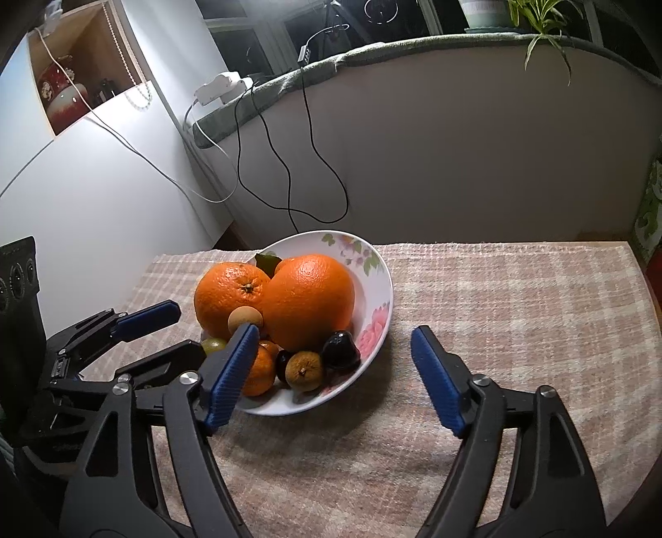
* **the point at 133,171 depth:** 17.2 in
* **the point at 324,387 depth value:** 5.9 in
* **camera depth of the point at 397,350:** 7.0 in
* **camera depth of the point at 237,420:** 6.9 in
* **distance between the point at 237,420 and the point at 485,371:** 7.8 in
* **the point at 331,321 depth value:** 6.3 in
